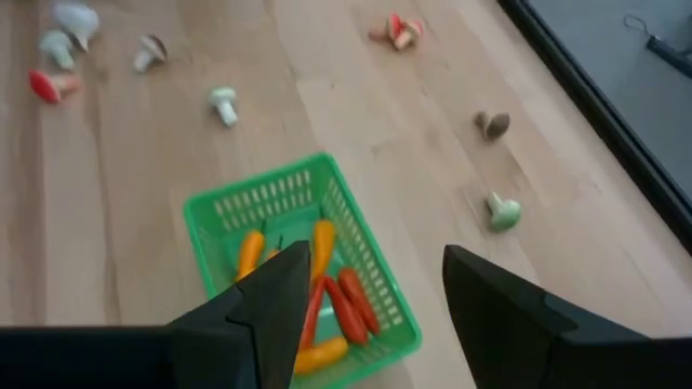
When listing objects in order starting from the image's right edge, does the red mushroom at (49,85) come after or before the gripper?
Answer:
after
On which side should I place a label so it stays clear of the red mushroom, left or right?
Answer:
right
